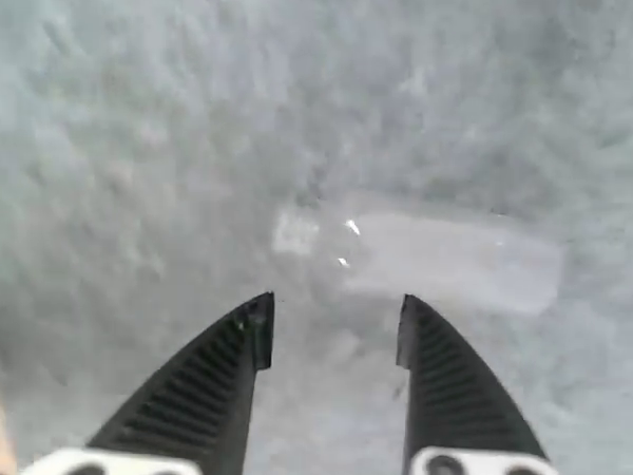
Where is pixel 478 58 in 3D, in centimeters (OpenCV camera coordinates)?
(6.4, -7.1, 18.7)

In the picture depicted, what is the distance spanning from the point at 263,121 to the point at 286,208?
3.6cm

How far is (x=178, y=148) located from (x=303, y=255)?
0.217 ft

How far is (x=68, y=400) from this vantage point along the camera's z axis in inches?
8.30

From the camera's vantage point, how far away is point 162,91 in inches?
6.81

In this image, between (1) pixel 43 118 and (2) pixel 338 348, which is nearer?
(1) pixel 43 118

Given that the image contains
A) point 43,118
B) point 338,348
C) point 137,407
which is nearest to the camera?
point 137,407

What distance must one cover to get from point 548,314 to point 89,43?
0.23m

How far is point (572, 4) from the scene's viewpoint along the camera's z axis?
0.19m

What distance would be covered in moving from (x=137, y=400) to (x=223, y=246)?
0.11m

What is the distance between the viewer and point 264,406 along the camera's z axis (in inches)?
9.03

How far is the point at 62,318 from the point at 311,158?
12.0 cm

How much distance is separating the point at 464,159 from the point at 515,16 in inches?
2.27

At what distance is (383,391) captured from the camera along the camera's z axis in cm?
23.8

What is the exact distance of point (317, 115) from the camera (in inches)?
7.25

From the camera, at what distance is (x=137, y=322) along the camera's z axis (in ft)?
0.67

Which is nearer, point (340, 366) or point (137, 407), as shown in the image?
point (137, 407)

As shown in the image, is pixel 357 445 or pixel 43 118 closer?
pixel 43 118

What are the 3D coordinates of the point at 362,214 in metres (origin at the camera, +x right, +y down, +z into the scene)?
(0.020, -0.010, 0.202)

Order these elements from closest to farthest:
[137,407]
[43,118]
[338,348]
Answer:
[137,407]
[43,118]
[338,348]

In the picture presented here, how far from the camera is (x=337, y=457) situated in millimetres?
249

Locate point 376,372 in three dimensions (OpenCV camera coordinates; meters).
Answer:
(0.029, 0.066, 0.232)

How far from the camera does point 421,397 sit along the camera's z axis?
95mm
